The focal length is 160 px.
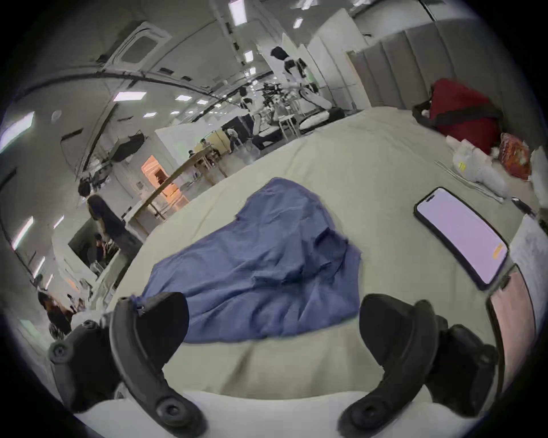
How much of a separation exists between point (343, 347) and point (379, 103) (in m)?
1.014

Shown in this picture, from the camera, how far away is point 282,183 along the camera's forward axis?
16.73 inches

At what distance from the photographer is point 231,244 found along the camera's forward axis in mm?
345

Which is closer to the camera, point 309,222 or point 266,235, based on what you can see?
point 309,222

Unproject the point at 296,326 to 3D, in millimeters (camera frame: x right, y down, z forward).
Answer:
(26, 123, 159)

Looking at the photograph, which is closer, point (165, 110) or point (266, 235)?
point (266, 235)

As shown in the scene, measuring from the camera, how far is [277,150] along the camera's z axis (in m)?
0.845

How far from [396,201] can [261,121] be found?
3.789m

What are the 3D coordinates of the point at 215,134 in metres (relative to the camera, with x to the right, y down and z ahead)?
(-2.806, -4.077, 6.814)

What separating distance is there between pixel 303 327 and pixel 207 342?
0.158m

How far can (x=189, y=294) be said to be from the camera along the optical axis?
0.944 feet

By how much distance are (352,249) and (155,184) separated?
8.527 m

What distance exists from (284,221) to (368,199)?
0.160m

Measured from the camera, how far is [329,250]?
0.705 feet

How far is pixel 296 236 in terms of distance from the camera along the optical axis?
25.8 cm

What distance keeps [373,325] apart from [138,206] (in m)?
3.097

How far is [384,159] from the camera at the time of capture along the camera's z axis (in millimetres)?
302

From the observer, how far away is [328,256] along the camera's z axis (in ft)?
0.689

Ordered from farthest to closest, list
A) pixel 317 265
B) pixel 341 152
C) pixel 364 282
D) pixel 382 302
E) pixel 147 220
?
1. pixel 147 220
2. pixel 341 152
3. pixel 317 265
4. pixel 364 282
5. pixel 382 302

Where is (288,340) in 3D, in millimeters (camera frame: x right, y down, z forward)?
(16, 140, 153)

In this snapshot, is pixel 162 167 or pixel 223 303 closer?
pixel 223 303

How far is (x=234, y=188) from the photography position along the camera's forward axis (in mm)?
691

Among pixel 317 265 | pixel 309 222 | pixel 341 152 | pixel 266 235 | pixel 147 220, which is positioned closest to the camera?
pixel 317 265
